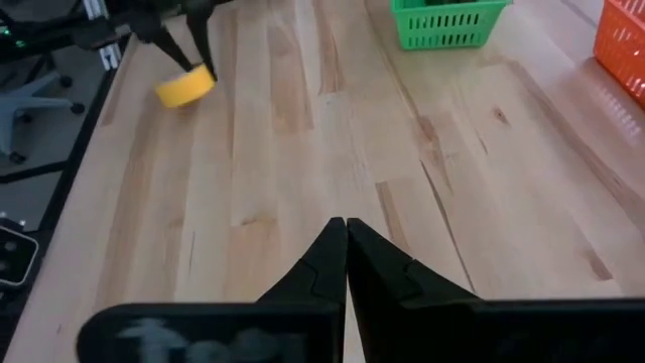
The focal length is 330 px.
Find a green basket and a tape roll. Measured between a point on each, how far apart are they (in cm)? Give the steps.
Green basket: at (450, 25), depth ≈ 33.6 cm
Tape roll: at (184, 89), depth ≈ 36.4 cm
Difference in the image plane ≈ 29.3 cm
Depth difference = 36.4 - 33.6 = 2.8 cm
Straight-line distance = √(difference in the image plane² + depth difference²) = √(29.3² + 2.8²) = 29.4 cm
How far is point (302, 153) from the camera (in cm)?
32.0
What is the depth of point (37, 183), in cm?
167.4
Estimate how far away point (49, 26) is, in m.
0.567
